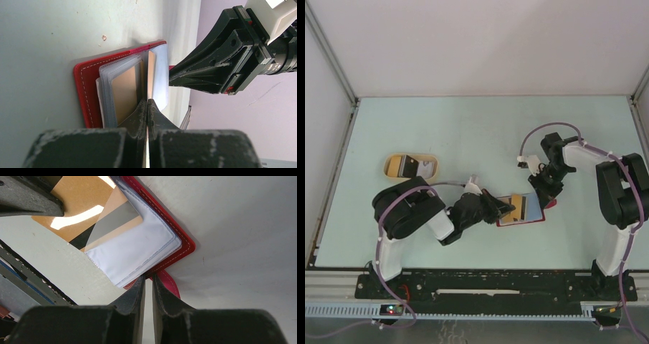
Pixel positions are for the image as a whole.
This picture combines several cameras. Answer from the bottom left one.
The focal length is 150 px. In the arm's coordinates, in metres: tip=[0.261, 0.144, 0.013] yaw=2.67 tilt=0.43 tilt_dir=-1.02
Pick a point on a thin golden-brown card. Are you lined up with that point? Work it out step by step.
Thin golden-brown card: at (75, 197)
Where the gripper would land: (149, 274)
Offset right in the picture ≈ -0.052 m
Offset up in the picture ≈ 0.073 m
Picture right, in the arm's axes = (cos(yaw), sin(yaw)) = (cos(2.67), sin(2.67)) = (-0.891, 0.454)
Picture up, in the arm's axes = (-sin(yaw), cos(yaw)) = (-0.454, -0.891)
Move = offset right × picture right + offset up × picture up = -0.052 × (-0.891, 0.454) + 0.073 × (-0.454, -0.891) = (0.013, -0.089) m
Goal = tip + move = (0.261, 0.144) + (0.013, -0.089) = (0.274, 0.055) m
Length of the move = √(0.013² + (-0.089)²) = 0.090 m
Lined up (within 0.02 m)? 0.090 ≥ 0.02, so no
